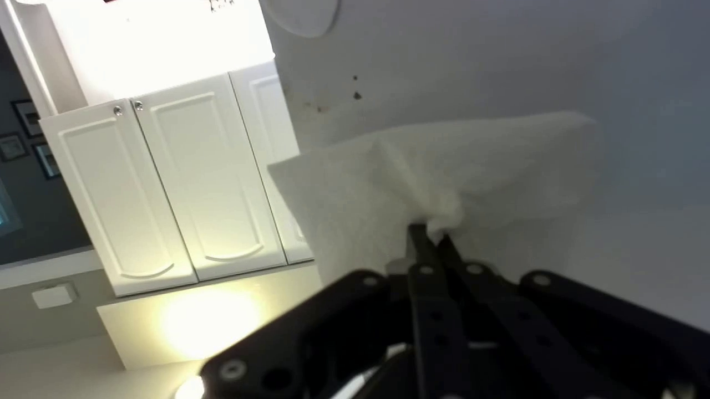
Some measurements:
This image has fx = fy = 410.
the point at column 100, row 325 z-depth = 2.2 meters
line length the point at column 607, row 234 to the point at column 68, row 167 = 1.9 meters
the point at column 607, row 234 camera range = 0.2 meters
